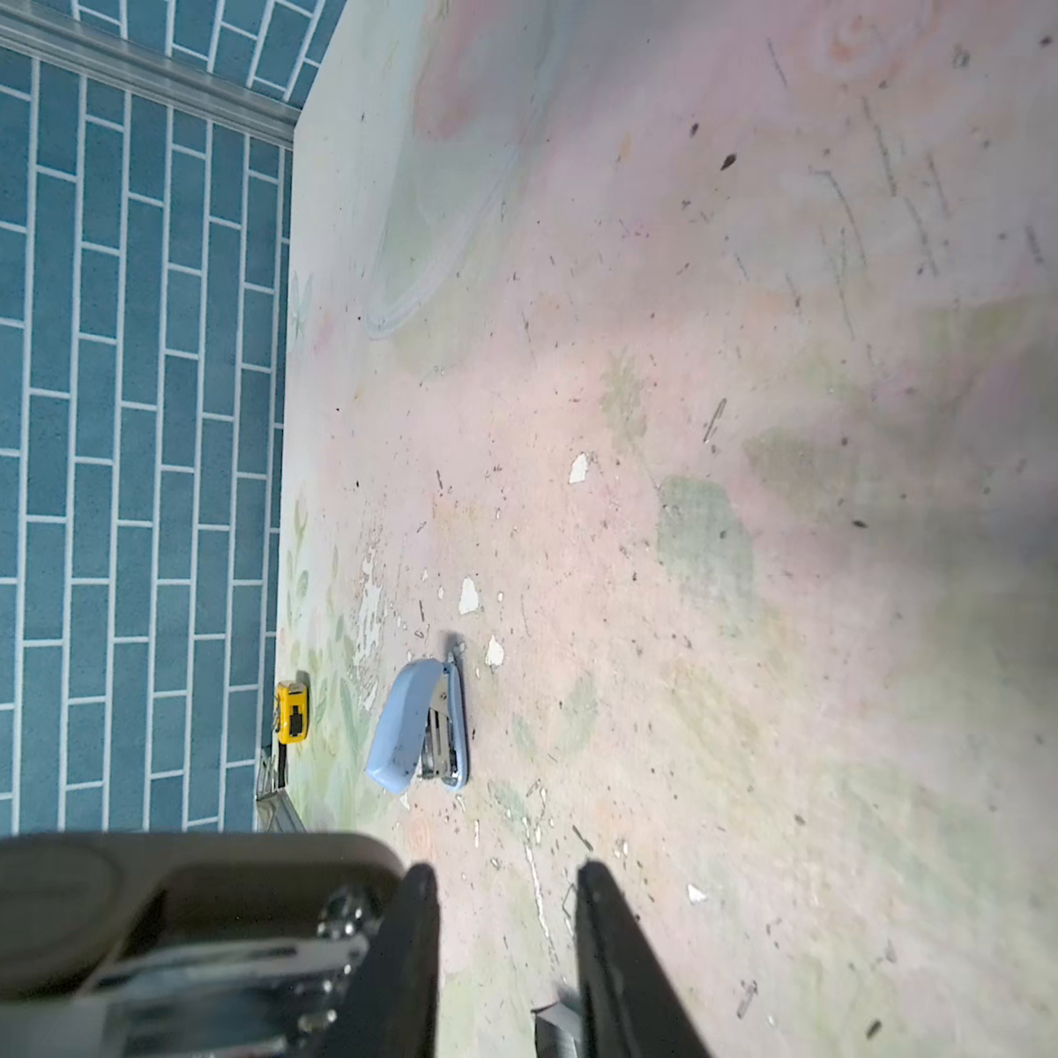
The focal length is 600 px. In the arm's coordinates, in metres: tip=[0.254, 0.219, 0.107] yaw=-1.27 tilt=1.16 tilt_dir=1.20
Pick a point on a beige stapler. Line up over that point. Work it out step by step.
Beige stapler: at (131, 906)
Going straight down, the gripper lands at: (841, 810)
Gap right in the picture ≈ -0.015 m
Gap up in the picture ≈ 0.003 m
Picture right, in the arm's axes = (cos(yaw), sin(yaw)) = (cos(-1.27), sin(-1.27)) = (0.296, -0.955)
Picture up, in the arm's axes = (-sin(yaw), cos(yaw)) = (0.955, 0.296)
Move = gap right × picture right + gap up × picture up = -0.015 × (0.296, -0.955) + 0.003 × (0.955, 0.296) = (-0.002, 0.015) m
Goal = tip + move = (0.254, 0.219) + (-0.002, 0.015) = (0.252, 0.234) m
Distance to move = √((-0.002)² + 0.015²) = 0.015 m
Lined up to begin with (within 0.02 m)? 0.015 < 0.02, so yes
